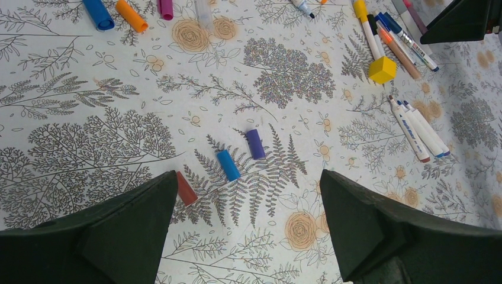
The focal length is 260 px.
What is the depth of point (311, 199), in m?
0.285
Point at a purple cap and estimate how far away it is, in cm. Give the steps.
Pixel: (253, 137)
Edges: (250, 130), (260, 159)
Apparent span = √((260 − 250)² + (159 − 130)²) = 31 px
Real span ≈ 3.1 cm
Depth = focal length × real span / apparent span = 260 × 3.1 / 31 = 26.0 cm
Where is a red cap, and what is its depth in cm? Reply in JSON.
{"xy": [187, 194], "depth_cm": 22.7}
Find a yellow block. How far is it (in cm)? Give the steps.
Pixel: (384, 66)
Edges: (369, 76), (395, 63)
Apparent span = √((395 − 369)² + (76 − 63)²) = 29 px
Real span ≈ 3.9 cm
Depth = focal length × real span / apparent span = 260 × 3.9 / 29 = 35.0 cm
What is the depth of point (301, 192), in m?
0.282
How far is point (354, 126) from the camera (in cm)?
33.7
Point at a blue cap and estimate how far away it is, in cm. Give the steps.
Pixel: (224, 157)
Edges: (221, 151), (235, 179)
Apparent span = √((235 − 221)² + (179 − 151)²) = 31 px
Real span ≈ 3.0 cm
Depth = focal length × real span / apparent span = 260 × 3.0 / 31 = 25.2 cm
